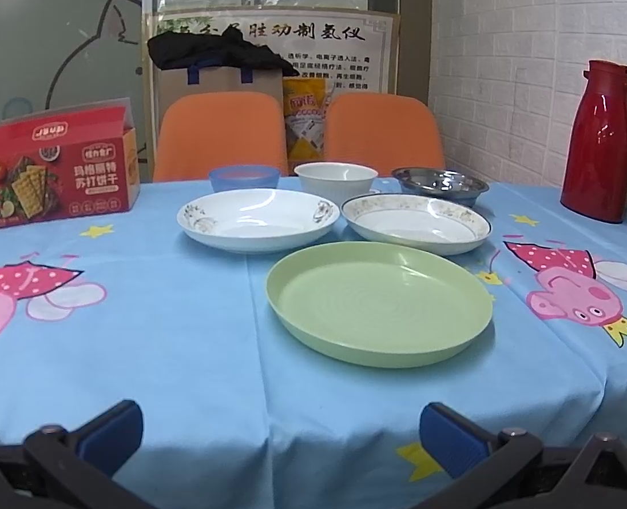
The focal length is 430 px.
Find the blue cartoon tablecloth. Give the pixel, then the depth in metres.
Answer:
[170, 356], 0.265 metres

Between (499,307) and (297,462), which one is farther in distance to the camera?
(499,307)

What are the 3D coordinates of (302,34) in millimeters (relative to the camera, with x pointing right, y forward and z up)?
(-28, 1443, 826)

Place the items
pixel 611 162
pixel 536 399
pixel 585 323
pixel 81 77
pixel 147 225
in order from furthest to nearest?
pixel 81 77
pixel 611 162
pixel 147 225
pixel 585 323
pixel 536 399

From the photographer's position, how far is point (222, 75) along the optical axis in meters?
1.294

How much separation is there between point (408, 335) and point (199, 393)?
15.3 centimetres

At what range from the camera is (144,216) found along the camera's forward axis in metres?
0.538

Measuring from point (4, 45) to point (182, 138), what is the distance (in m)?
1.087

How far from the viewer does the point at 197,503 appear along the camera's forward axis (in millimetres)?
201

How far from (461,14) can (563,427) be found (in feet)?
4.603

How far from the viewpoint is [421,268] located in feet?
1.281

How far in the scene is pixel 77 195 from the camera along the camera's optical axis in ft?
1.731

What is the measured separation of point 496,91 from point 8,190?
3.983 feet

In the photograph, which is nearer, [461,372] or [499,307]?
[461,372]

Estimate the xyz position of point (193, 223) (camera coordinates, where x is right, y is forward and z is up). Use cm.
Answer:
(-13.5, 47.1, 3.7)

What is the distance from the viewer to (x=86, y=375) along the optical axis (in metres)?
0.239

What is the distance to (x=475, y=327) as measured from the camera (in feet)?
0.960

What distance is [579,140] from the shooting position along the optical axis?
25.61 inches
